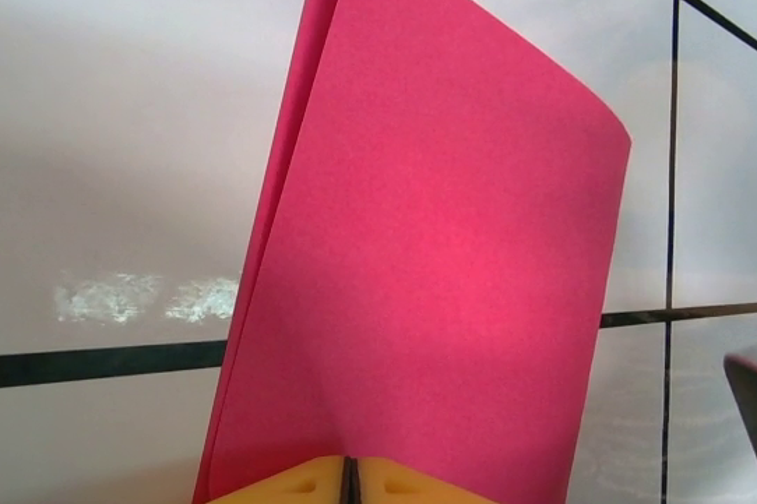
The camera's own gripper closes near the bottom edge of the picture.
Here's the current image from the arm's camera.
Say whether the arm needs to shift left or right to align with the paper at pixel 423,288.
From what I can see, right.
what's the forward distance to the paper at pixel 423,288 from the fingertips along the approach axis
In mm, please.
Close to 26 millimeters.
